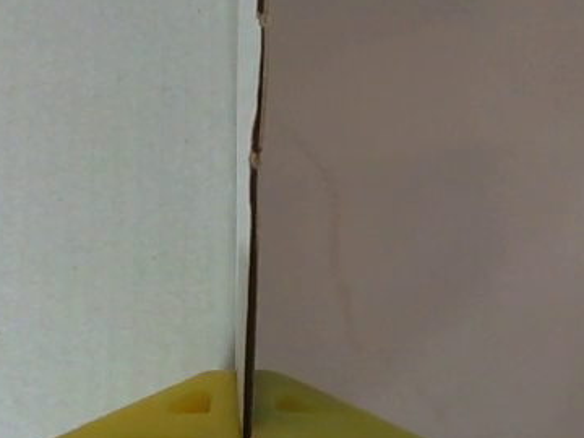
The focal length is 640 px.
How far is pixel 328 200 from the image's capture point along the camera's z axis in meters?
0.261

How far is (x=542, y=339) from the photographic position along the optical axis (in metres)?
0.374

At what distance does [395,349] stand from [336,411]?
210 mm

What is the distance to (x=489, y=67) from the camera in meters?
0.351

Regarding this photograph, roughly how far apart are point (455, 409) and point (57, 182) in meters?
0.229

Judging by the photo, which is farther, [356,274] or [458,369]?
[458,369]

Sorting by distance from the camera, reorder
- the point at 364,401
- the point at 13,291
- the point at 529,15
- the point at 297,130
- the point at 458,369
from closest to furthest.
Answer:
the point at 13,291 < the point at 297,130 < the point at 364,401 < the point at 458,369 < the point at 529,15

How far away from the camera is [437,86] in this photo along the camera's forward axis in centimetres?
31.7

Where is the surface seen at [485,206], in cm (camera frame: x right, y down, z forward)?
(10.0, -0.7, 34.1)

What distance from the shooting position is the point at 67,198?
0.158 m

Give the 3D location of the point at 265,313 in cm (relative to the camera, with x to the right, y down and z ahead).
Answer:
(-1.0, 3.4, 23.7)

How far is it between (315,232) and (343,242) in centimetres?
1.6

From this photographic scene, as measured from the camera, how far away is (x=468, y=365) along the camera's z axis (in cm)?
32.3

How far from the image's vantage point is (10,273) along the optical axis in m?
0.156

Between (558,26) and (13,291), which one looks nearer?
(13,291)

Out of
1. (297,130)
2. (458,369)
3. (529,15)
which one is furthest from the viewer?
(529,15)

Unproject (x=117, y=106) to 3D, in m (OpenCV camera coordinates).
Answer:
(-0.046, -0.029, 0.162)

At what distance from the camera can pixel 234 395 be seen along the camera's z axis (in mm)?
84

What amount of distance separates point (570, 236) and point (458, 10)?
16.0cm

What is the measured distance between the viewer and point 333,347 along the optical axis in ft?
0.851

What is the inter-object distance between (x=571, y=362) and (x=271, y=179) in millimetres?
252

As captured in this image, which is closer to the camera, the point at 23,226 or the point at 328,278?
the point at 23,226

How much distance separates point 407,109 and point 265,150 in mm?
92
